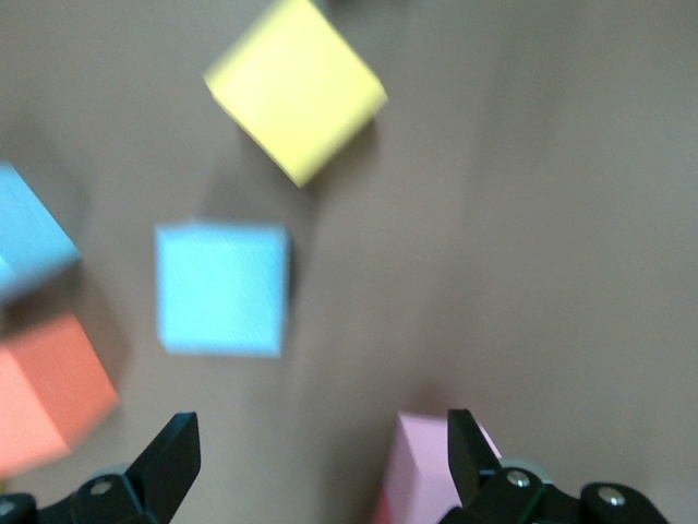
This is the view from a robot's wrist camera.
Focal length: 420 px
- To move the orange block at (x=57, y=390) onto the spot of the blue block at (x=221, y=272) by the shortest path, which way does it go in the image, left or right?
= right
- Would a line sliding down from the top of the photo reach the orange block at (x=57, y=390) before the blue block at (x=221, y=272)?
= no
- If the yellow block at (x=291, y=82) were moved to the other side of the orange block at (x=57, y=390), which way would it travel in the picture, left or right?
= left
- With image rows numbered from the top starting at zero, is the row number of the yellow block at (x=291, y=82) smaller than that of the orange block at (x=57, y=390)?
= yes
